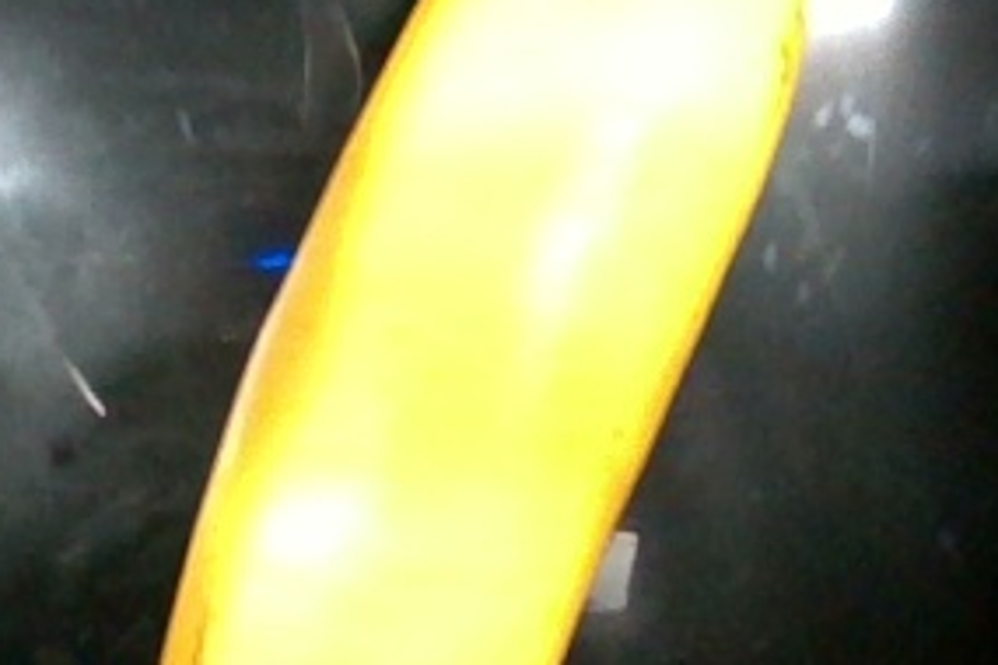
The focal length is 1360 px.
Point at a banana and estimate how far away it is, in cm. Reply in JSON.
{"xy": [470, 477], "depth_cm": 10.9}
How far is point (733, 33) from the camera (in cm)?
10.9
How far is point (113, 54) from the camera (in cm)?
14.5
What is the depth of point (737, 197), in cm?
11.1
